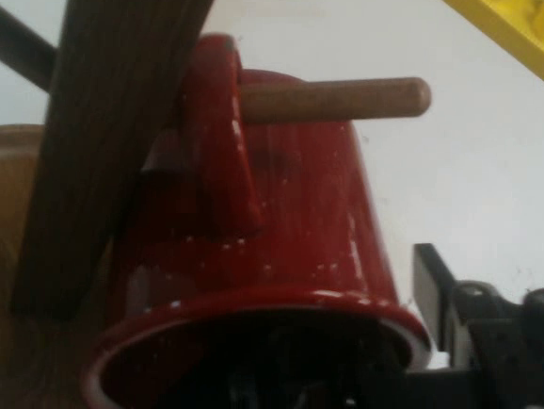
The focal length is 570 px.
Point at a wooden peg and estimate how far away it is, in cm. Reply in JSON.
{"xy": [342, 100], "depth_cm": 13.0}
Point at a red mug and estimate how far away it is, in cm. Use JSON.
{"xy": [267, 239], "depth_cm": 12.8}
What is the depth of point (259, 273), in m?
0.122
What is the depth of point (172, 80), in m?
0.120
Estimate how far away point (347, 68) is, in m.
0.413
